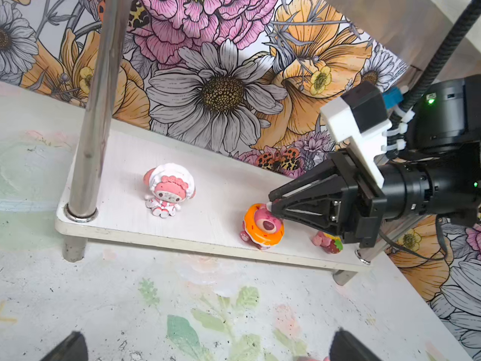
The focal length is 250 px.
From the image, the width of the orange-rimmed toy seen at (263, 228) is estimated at 5.4 centimeters.
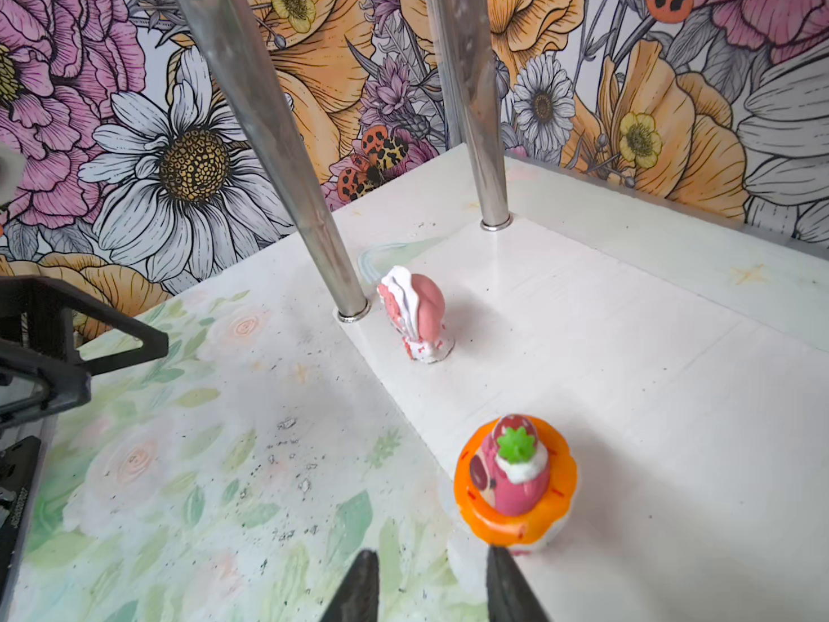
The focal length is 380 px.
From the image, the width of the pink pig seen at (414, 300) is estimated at 3.5 centimeters.
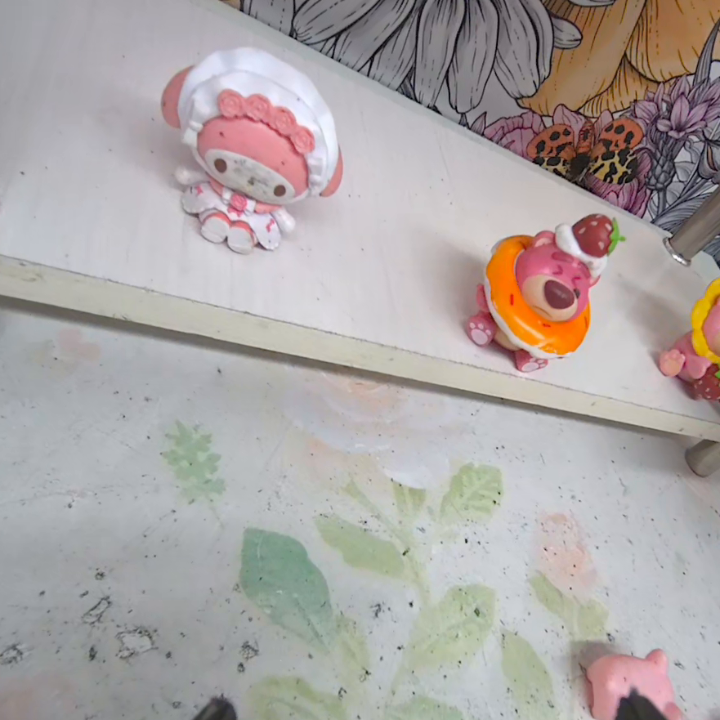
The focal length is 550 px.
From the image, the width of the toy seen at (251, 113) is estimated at 4.7 centimeters.
